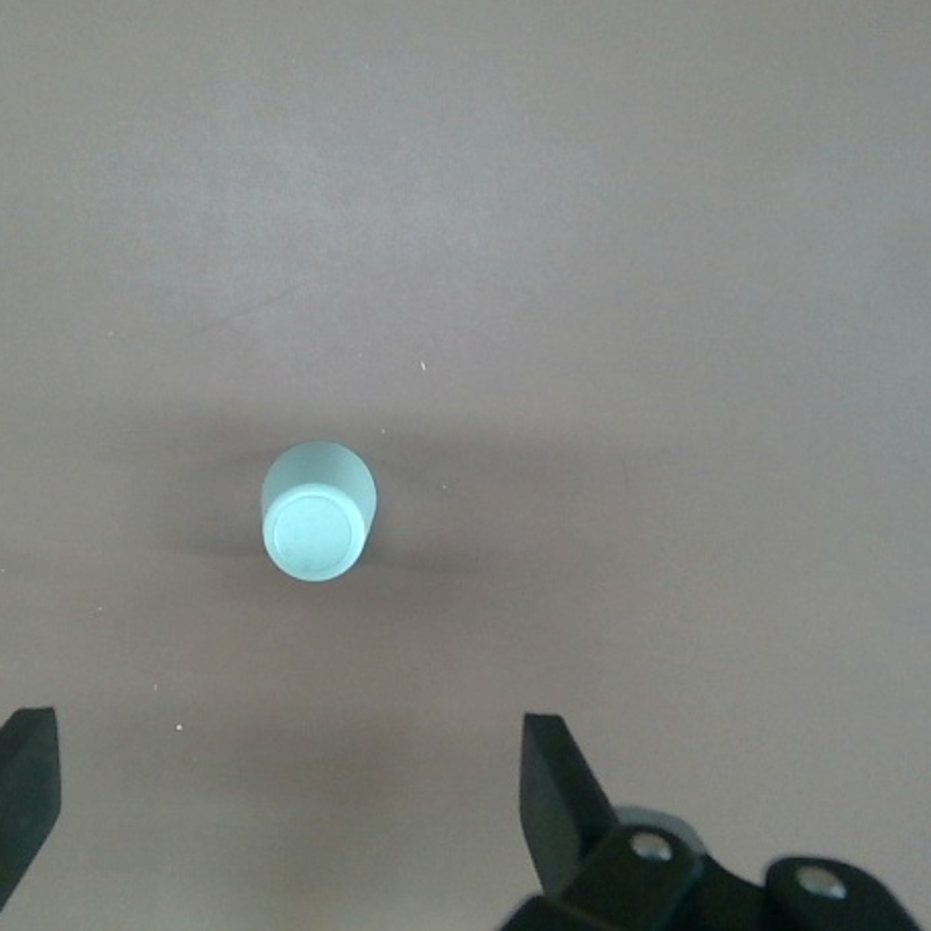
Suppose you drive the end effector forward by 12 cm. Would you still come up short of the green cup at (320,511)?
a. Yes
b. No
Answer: a. Yes
